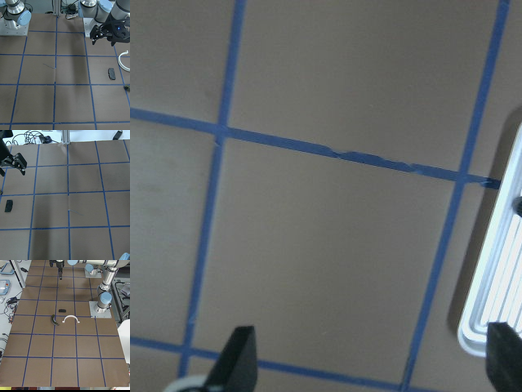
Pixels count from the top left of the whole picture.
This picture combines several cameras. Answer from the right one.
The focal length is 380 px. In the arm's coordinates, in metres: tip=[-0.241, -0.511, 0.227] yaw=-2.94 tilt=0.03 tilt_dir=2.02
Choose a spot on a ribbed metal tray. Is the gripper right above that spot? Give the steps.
Ribbed metal tray: pixel (514, 282)
Going straight down, the gripper lands at: (351, 222)
Gap right in the image ≈ 0.167 m
Gap up in the image ≈ -0.066 m
Image right, in the arm's axes = (cos(yaw), sin(yaw)) = (cos(-2.94), sin(-2.94)) = (-0.980, -0.200)
Image up, in the arm's axes = (-sin(yaw), cos(yaw)) = (0.200, -0.980)
Move = gap right × image right + gap up × image up = 0.167 × (-0.980, -0.200) + (-0.066) × (0.200, -0.980) = (-0.177, 0.031) m
Target = tip + move = (-0.241, -0.511) + (-0.177, 0.031) = (-0.418, -0.480) m
Distance to move = √((-0.177)² + 0.031²) = 0.180 m
Lined up (within 0.02 m)? 0.180 ≥ 0.02, so no
